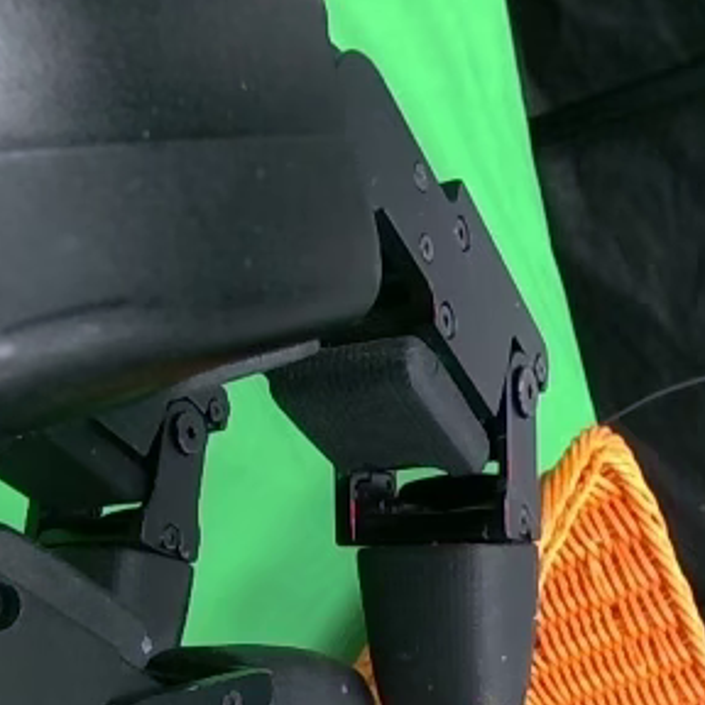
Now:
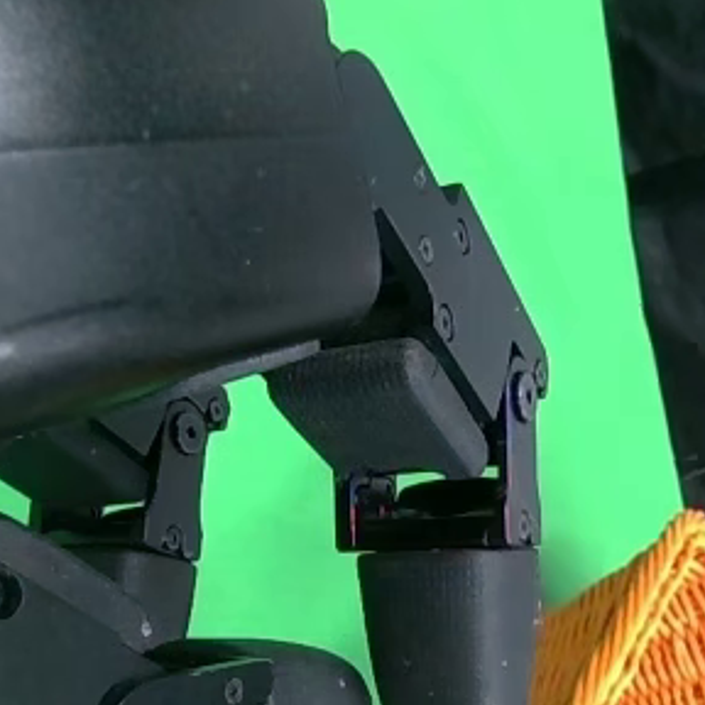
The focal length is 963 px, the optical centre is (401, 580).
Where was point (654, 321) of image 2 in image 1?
[568, 266]
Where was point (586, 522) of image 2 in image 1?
hidden
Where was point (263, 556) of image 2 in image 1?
hidden
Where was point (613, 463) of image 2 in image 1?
hidden
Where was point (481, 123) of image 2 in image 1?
[369, 45]
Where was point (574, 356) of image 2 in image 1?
hidden
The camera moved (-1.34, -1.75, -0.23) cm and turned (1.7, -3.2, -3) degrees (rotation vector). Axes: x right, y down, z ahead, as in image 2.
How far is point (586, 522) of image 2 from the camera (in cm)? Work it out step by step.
Same point in image 1: hidden, so can't triangulate
Depth by eye ≈ 47.0 cm
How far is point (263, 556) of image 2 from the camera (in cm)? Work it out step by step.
Same point in image 1: hidden, so can't triangulate
Depth by eye ≈ 31.7 cm
